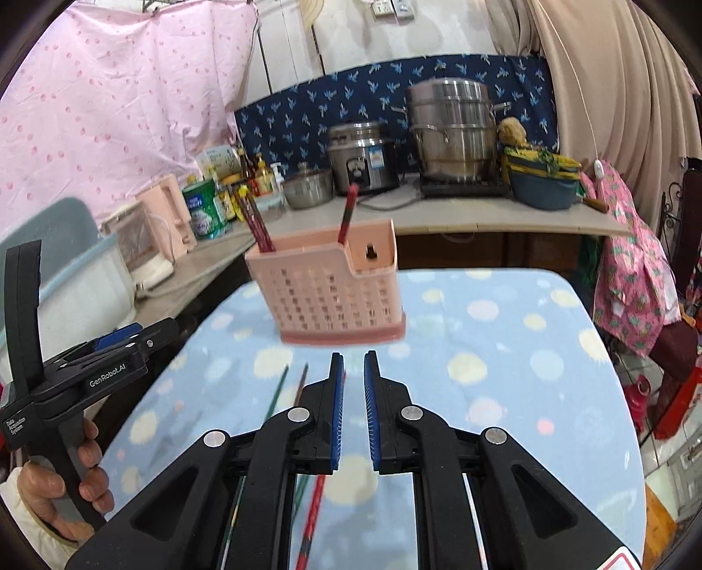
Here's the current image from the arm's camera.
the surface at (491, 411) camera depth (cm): 23.4
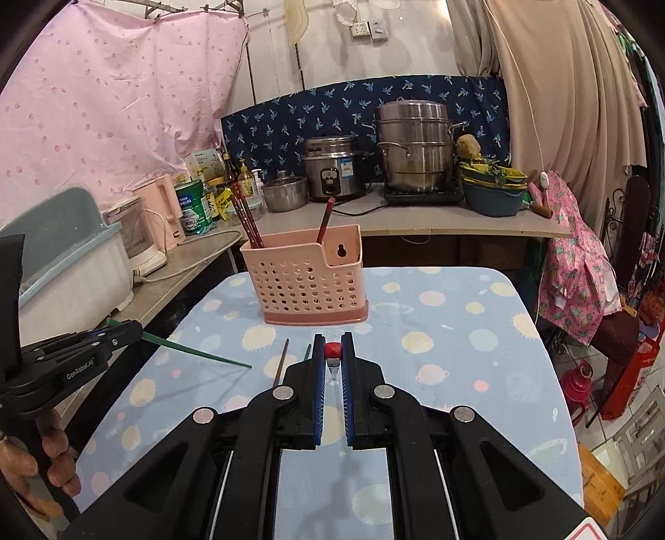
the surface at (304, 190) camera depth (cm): 98.3
